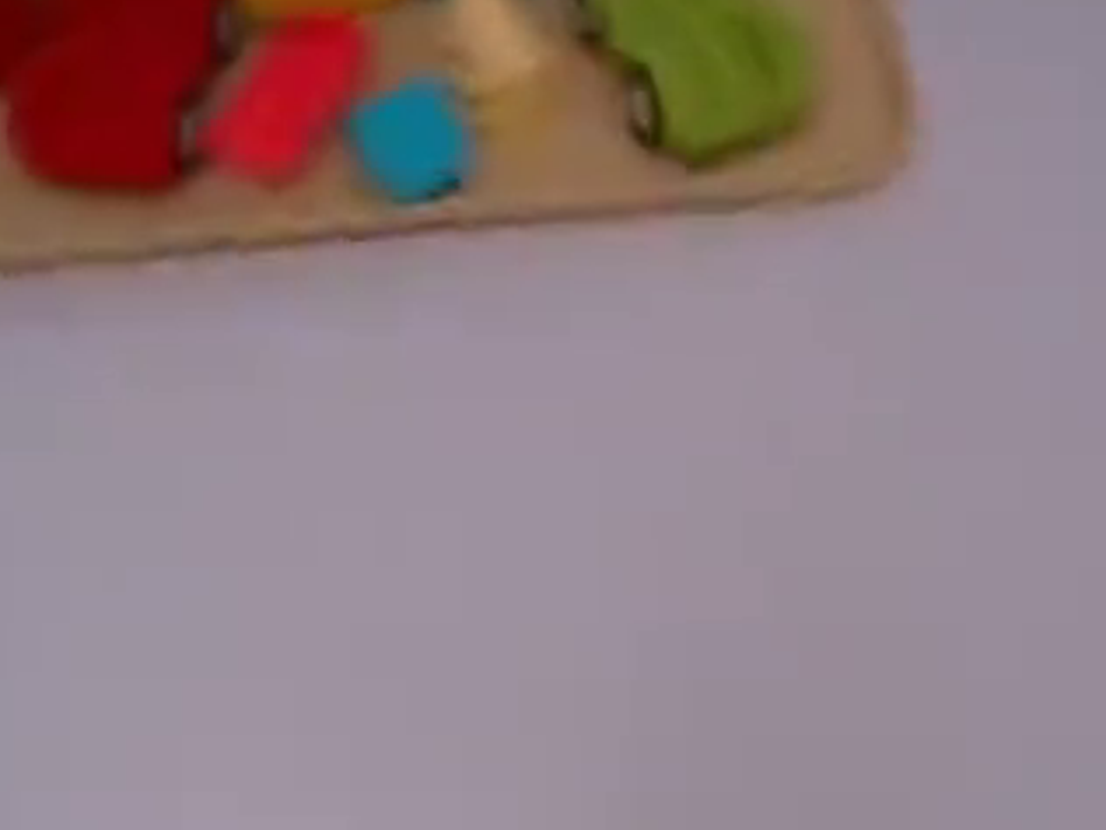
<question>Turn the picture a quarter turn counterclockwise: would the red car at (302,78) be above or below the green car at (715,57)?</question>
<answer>below</answer>
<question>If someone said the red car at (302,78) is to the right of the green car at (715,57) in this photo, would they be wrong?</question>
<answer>yes</answer>
